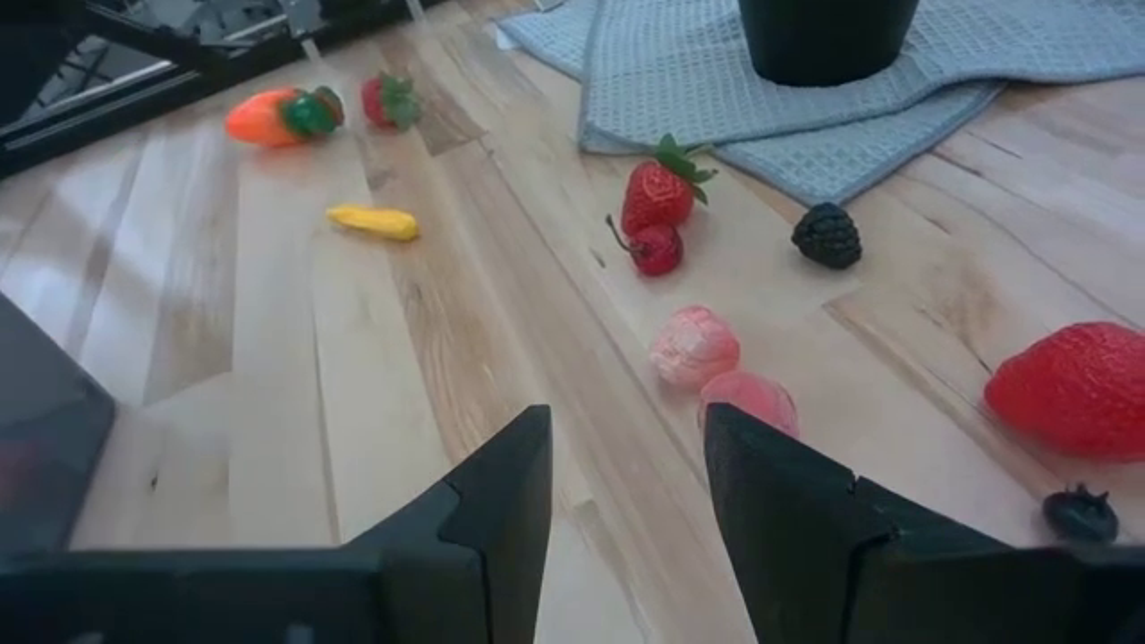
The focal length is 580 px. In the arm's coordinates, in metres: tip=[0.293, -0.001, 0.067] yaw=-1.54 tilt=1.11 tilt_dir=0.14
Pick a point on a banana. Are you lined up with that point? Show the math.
Banana: pixel (373, 222)
Going straight down, the gripper lands at: (670, 581)
Error right in the image ≈ -0.142 m
Error up in the image ≈ 0.196 m
Image right, in the arm's axes = (cos(yaw), sin(yaw)) = (cos(-1.54), sin(-1.54)) = (0.031, -1.000)
Image up, in the arm's axes = (-sin(yaw), cos(yaw)) = (1.000, 0.031)
Move = error right × image right + error up × image up = -0.142 × (0.031, -1.000) + 0.196 × (1.000, 0.031) = (0.192, 0.148) m
Goal = tip + move = (0.293, -0.001) + (0.192, 0.148) = (0.485, 0.147) m
Length of the move = √(0.192² + 0.148²) = 0.242 m
Lined up (within 0.02 m)? 0.242 ≥ 0.02, so no
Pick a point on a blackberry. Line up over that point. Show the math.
Blackberry: pixel (823, 237)
Going straight down, the gripper lands at: (670, 581)
Error right in the image ≈ 0.074 m
Error up in the image ≈ 0.120 m
Image right, in the arm's axes = (cos(yaw), sin(yaw)) = (cos(-1.54), sin(-1.54)) = (0.031, -1.000)
Image up, in the arm's axes = (-sin(yaw), cos(yaw)) = (1.000, 0.031)
Move = error right × image right + error up × image up = 0.074 × (0.031, -1.000) + 0.120 × (1.000, 0.031) = (0.122, -0.070) m
Goal = tip + move = (0.293, -0.001) + (0.122, -0.070) = (0.415, -0.071) m
Length of the move = √(0.122² + (-0.070)²) = 0.141 m
Already lined up (within 0.02 m)? 0.141 ≥ 0.02, so no
